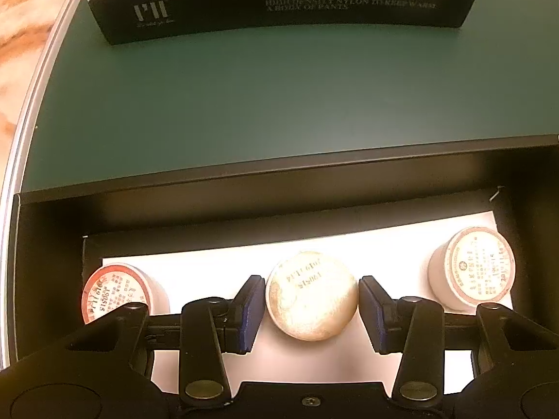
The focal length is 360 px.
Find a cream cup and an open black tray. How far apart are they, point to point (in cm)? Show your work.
Cream cup: pixel (312, 297), depth: about 14.1 cm
Open black tray: pixel (553, 224), depth: about 15.3 cm
Difference across the image: about 12.4 cm
Depth difference = 15.3 - 14.1 = 1.2 cm
Straight-line distance = sqrt(difference across the image^2 + depth difference^2) = sqrt(12.4^2 + 1.2^2) = 12.5 cm
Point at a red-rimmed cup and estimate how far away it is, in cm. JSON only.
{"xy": [115, 294], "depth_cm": 14.4}
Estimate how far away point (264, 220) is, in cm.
17.9
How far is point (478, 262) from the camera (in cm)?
15.5
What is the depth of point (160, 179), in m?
0.132
